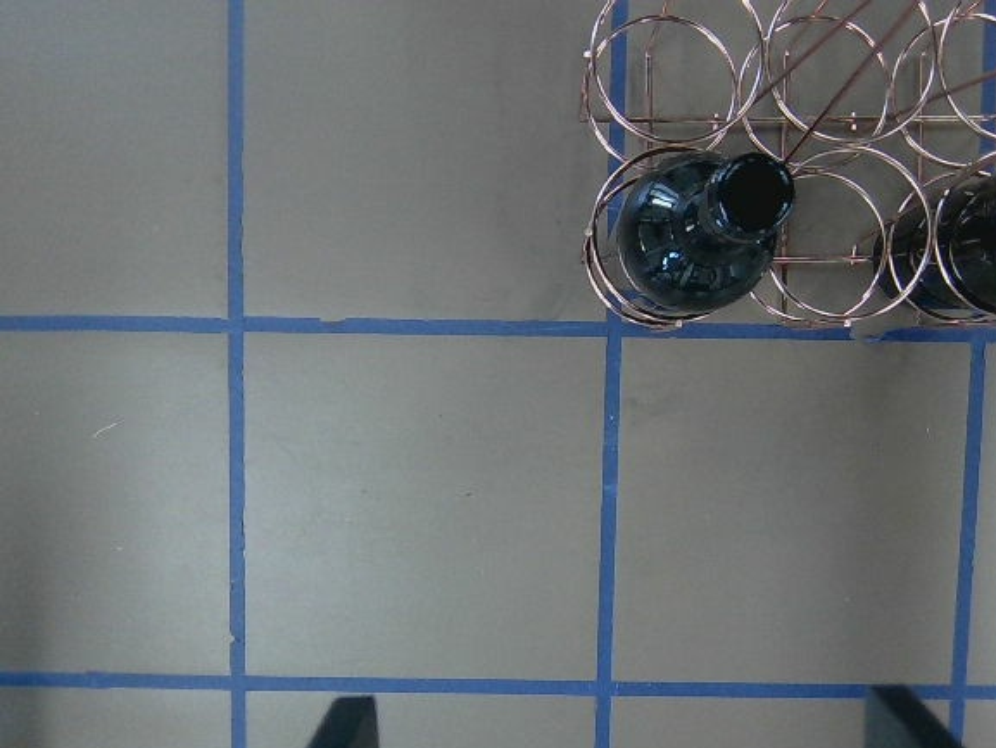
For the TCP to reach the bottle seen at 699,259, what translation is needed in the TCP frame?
The fingertips need to go 48 millimeters right, 107 millimeters up and 185 millimeters forward.

